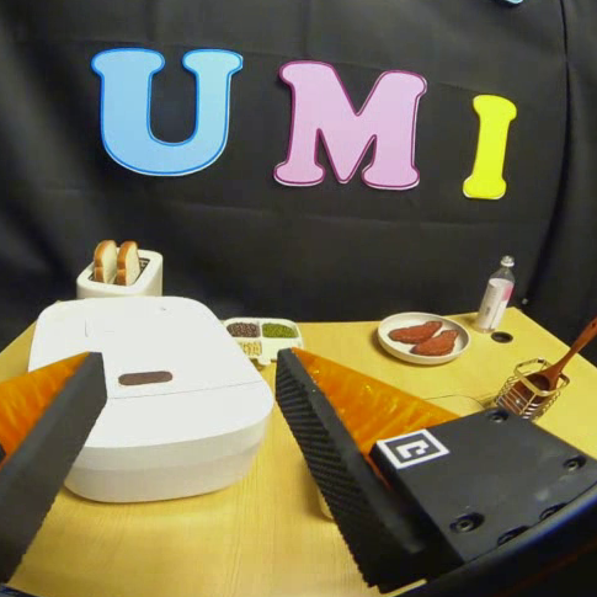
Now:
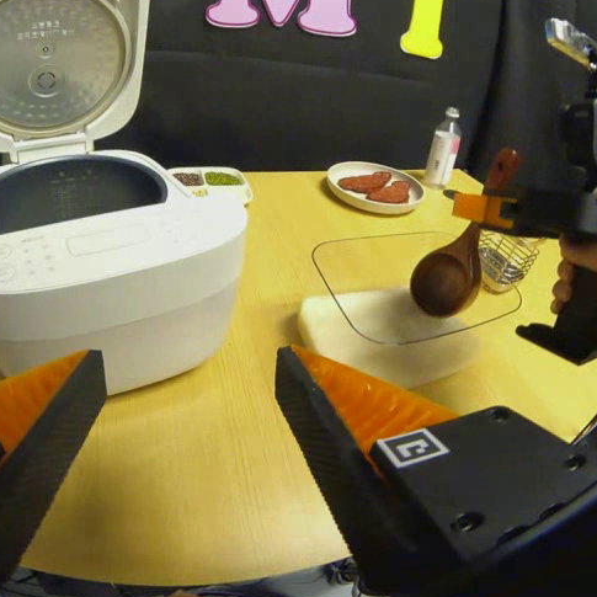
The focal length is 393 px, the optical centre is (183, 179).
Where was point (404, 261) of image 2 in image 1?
hidden
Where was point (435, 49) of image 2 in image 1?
[497, 190]
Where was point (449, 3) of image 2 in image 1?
[513, 135]
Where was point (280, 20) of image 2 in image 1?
[344, 177]
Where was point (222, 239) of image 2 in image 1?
[244, 430]
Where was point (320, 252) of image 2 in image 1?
hidden
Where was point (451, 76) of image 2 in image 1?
[512, 214]
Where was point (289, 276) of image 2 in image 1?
hidden
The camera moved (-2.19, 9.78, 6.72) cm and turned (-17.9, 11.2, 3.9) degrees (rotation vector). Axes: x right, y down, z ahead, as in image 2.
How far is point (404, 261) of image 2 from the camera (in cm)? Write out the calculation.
In image 1: hidden, so can't triangulate
Depth ≈ 53.0 cm
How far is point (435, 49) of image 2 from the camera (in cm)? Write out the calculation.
In image 1: (497, 190)
Lens distortion: too large to triangulate
Depth ≈ 83.2 cm
